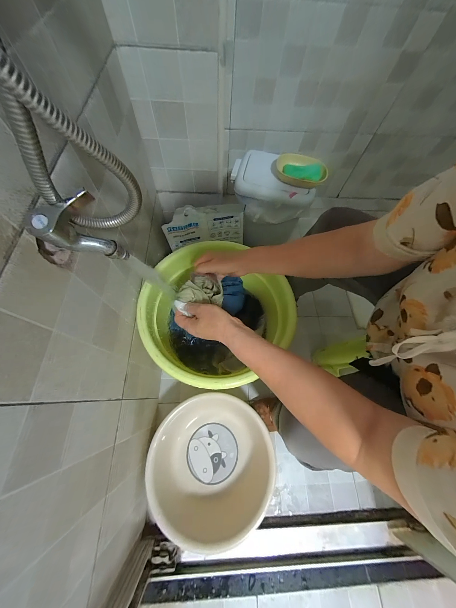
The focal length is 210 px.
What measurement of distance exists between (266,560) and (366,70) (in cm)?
153.3

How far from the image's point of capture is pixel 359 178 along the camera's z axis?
103.9 centimetres

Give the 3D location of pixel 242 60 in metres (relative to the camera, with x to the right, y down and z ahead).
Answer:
(0.049, -0.834, 0.704)

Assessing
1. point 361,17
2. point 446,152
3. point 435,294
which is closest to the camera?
point 435,294

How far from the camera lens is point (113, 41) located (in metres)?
0.38

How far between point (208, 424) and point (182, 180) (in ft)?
2.49

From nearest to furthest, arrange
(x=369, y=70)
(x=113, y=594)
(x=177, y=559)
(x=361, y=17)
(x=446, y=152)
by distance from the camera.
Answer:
(x=113, y=594), (x=177, y=559), (x=361, y=17), (x=369, y=70), (x=446, y=152)

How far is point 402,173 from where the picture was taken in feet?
3.35

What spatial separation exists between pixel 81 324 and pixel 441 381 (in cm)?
43.5

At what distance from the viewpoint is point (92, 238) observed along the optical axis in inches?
9.44

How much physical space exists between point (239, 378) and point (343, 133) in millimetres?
1084

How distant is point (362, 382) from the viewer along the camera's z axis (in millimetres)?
369

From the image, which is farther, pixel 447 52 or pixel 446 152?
pixel 446 152

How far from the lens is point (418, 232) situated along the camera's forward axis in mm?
257

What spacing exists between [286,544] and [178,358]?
55.5 centimetres

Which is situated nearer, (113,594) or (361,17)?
(113,594)

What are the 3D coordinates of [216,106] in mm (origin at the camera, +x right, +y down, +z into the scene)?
(-26, -452, 470)

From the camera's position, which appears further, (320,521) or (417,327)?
(320,521)

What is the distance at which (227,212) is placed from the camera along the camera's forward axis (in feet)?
2.15

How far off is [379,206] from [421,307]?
121.4 cm

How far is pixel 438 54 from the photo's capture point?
665 millimetres

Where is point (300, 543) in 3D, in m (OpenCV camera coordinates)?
(0.184, 0.608, 0.524)

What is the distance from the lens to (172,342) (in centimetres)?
58.1
